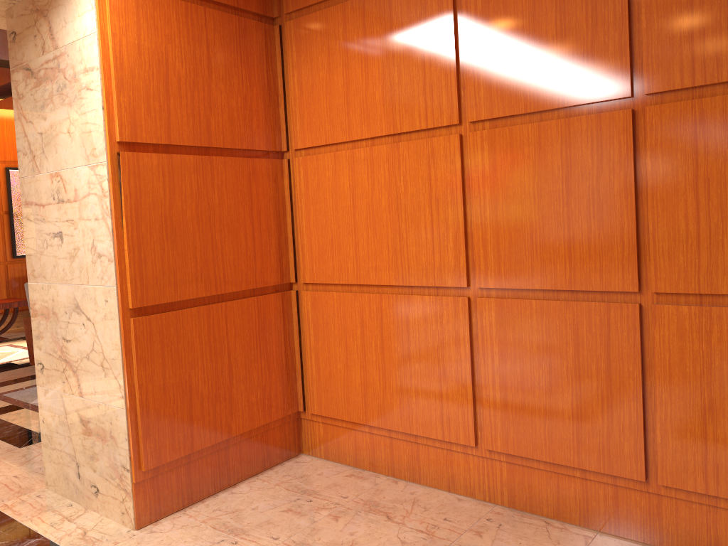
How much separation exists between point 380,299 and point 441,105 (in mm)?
1078

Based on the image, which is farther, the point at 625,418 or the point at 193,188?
the point at 193,188

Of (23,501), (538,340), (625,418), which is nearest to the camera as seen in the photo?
(625,418)

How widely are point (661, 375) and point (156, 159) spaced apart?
2512mm

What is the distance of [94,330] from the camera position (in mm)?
3175

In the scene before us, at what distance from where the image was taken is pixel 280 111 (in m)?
3.81

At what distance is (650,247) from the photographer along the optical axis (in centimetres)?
256

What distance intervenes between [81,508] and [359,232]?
2.10 m

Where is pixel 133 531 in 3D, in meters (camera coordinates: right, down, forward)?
(-1.12, 1.38, 3.07)

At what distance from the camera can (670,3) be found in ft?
8.03

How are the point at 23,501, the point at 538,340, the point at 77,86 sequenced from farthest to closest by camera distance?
the point at 23,501 > the point at 77,86 > the point at 538,340

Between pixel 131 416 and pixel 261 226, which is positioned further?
pixel 261 226

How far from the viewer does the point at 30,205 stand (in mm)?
3511

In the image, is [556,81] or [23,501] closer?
[556,81]

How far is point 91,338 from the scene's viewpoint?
320cm

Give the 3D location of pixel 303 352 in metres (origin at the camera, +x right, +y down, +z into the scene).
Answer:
(-0.37, 0.64, 3.87)

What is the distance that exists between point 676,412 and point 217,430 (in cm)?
225

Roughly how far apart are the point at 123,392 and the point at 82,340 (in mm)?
420

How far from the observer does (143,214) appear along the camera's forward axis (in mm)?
3084

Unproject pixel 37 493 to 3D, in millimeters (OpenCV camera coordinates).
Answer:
(-1864, 1400, 3595)

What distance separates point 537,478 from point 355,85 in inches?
86.6

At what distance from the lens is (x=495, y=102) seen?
9.62 ft

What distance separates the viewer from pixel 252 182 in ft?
11.9
